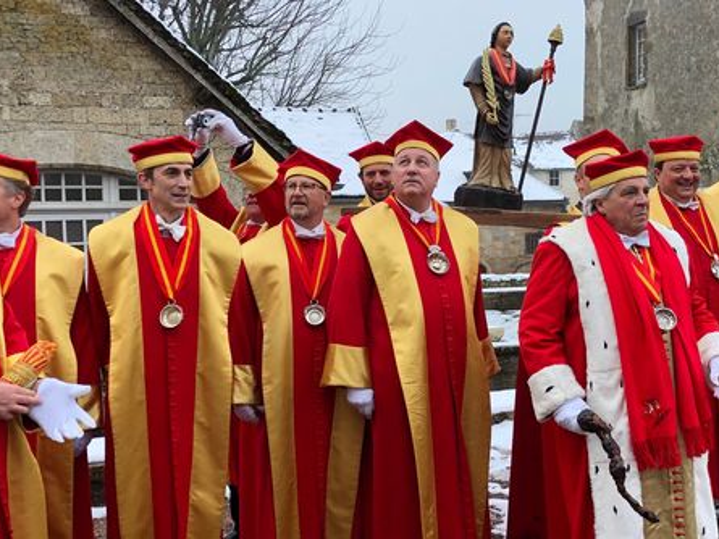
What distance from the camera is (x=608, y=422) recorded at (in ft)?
11.8

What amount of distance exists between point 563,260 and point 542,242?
6.4 inches

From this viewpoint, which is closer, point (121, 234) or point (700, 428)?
point (700, 428)

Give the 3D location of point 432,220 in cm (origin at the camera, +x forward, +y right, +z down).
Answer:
(457, 35, -24)

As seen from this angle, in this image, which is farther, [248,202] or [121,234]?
[248,202]

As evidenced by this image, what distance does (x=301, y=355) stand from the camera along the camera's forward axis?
4554 mm

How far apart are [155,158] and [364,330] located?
122 cm

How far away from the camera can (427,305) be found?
434 centimetres

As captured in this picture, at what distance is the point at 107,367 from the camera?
4316mm

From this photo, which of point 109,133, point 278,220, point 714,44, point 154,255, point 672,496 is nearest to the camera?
point 672,496

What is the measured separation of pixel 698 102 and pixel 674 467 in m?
15.8

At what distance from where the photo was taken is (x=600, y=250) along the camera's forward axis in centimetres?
368

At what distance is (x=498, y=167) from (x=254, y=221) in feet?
11.8

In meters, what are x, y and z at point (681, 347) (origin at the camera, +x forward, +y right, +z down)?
(3.66, 1.26, 0.31)

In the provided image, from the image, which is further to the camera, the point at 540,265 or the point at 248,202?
the point at 248,202

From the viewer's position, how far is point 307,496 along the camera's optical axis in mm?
4501

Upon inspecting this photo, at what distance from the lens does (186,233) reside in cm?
436

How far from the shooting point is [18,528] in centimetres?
340

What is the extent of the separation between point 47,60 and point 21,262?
21.5 ft

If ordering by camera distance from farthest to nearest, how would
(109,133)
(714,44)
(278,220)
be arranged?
1. (714,44)
2. (109,133)
3. (278,220)

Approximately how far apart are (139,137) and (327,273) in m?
6.34

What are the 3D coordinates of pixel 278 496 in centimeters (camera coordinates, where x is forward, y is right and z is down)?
(451, -38, 108)

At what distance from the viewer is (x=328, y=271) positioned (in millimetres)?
4660
